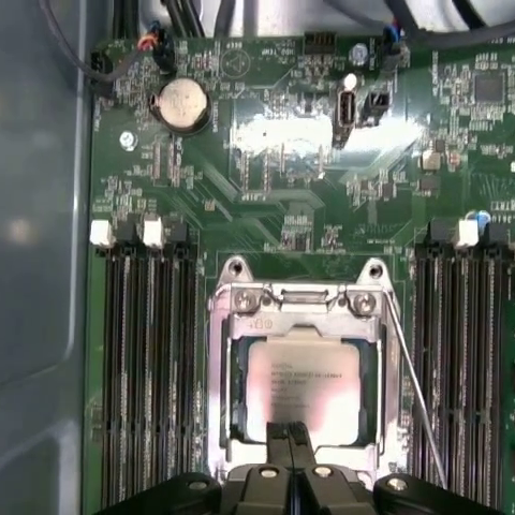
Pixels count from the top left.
How wide is the chip seen at x=488, y=85, for grasping purposes?
Approx. 12 mm

